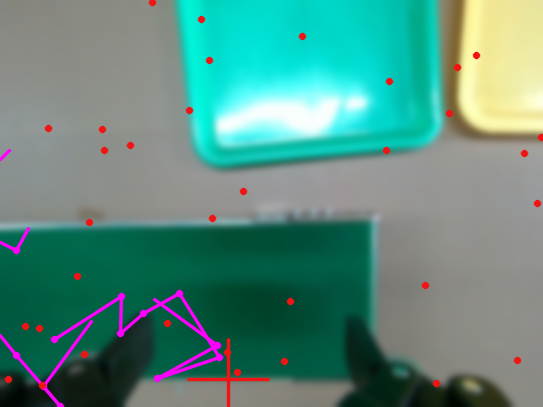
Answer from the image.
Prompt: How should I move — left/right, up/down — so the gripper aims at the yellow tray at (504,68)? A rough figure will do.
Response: Right: 25 cm / up: 18 cm

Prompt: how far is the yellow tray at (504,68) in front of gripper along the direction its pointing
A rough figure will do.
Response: 19 cm

